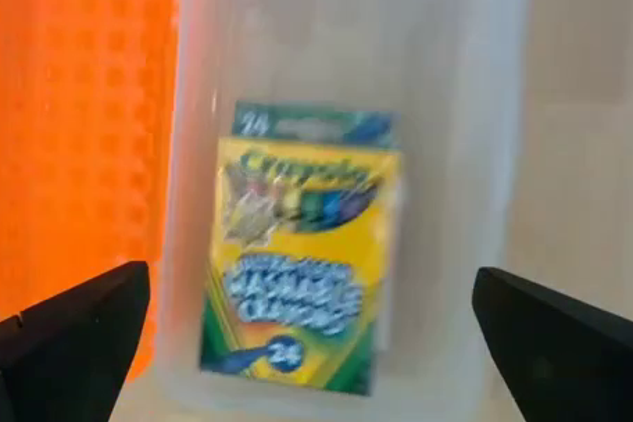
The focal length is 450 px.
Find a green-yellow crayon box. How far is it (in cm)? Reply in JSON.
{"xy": [303, 253], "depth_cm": 17.6}
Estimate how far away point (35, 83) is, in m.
0.229
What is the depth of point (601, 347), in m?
0.069
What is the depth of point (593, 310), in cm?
7.8
